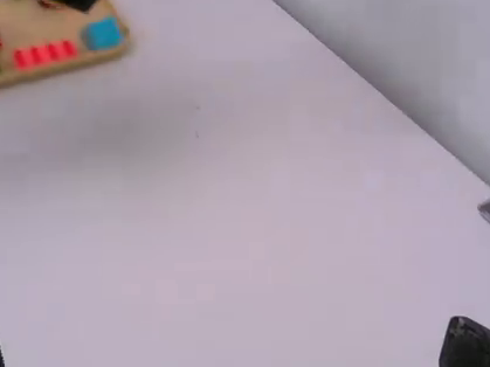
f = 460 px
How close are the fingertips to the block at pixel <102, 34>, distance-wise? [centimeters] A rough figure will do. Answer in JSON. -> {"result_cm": 44}
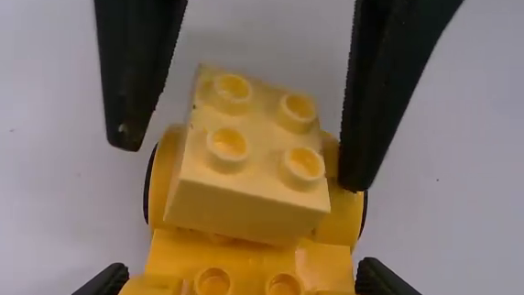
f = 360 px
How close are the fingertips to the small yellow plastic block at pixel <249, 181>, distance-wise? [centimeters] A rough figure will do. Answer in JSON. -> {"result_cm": 4}
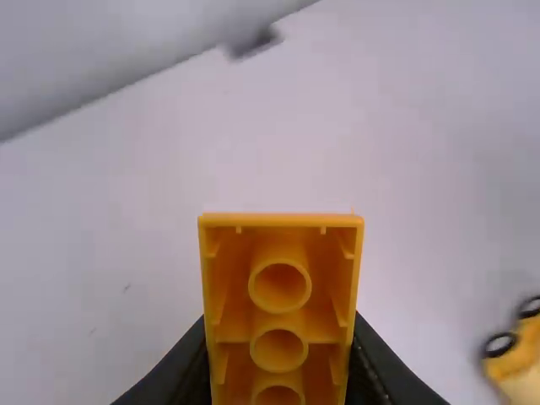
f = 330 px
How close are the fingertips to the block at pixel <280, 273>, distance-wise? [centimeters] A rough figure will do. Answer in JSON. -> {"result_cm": 3}
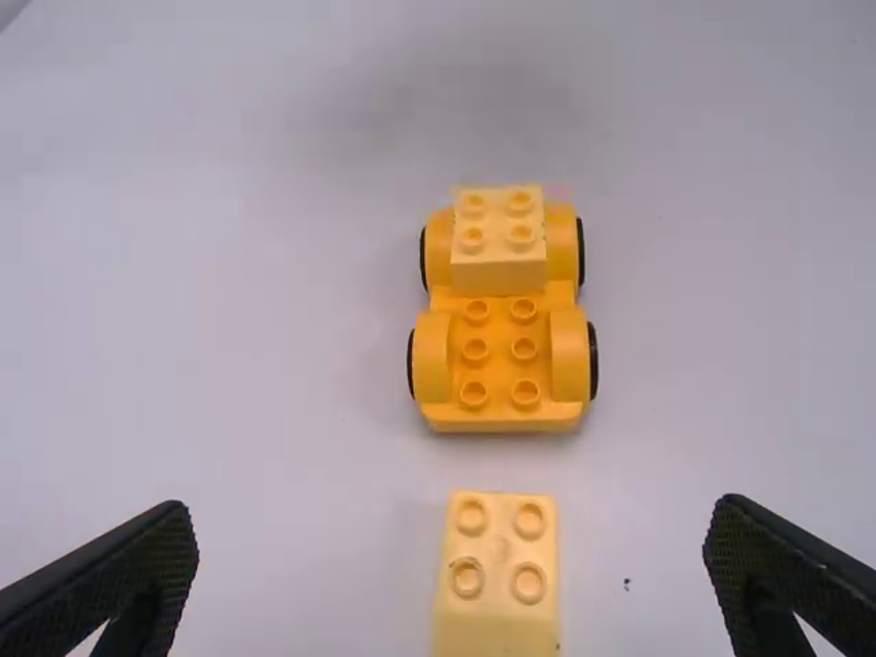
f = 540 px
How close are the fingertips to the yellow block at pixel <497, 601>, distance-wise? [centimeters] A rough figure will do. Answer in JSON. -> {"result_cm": 5}
